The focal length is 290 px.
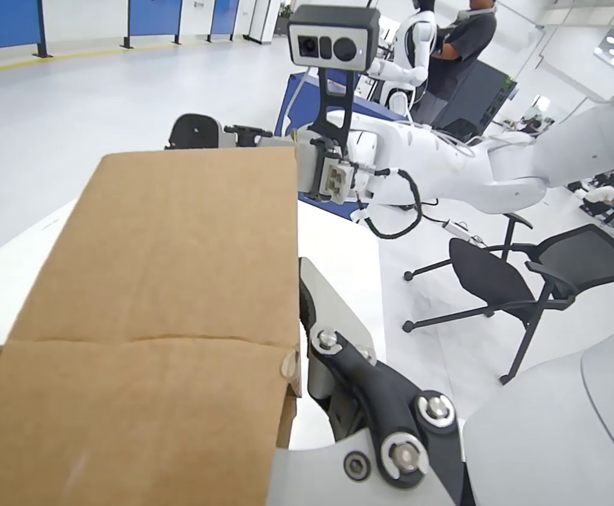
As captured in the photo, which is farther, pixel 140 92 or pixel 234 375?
pixel 140 92

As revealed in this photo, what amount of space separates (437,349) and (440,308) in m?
0.34

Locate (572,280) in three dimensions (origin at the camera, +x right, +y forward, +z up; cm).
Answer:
(113.9, 122.7, -11.4)

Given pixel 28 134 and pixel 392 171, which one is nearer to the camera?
pixel 392 171

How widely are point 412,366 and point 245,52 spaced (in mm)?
6697

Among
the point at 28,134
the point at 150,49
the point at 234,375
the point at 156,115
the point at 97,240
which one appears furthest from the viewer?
the point at 150,49

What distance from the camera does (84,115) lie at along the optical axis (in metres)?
2.07

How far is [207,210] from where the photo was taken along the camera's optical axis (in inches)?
3.63

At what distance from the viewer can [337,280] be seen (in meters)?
0.57

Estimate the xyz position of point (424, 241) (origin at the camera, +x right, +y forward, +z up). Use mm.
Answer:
(946, 2376, 92)

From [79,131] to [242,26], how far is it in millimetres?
5763

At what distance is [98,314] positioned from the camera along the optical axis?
0.222 ft

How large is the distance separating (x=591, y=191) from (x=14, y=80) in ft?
24.26

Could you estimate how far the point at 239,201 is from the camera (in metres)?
0.10

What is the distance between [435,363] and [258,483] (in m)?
1.62

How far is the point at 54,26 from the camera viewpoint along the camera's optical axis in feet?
8.49

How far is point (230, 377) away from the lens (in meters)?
0.06

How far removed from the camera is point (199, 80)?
11.606 ft

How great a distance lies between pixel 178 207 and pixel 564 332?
9.410 ft

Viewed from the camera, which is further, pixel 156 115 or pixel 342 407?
pixel 156 115

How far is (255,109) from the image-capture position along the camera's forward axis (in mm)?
3457

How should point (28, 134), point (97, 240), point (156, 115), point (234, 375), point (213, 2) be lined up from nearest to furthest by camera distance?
point (234, 375), point (97, 240), point (28, 134), point (156, 115), point (213, 2)

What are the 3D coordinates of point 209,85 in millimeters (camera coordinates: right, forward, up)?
(-1208, 3532, 2070)
